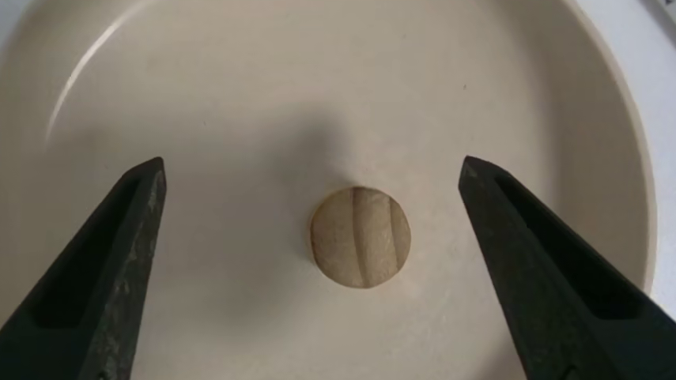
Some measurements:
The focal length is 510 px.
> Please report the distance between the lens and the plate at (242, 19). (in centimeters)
18.0
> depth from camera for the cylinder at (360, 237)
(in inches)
6.6
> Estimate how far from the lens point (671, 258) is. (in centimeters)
20.4
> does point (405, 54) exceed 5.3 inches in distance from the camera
yes
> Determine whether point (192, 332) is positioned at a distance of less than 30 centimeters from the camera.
yes
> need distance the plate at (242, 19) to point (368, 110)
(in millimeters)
57
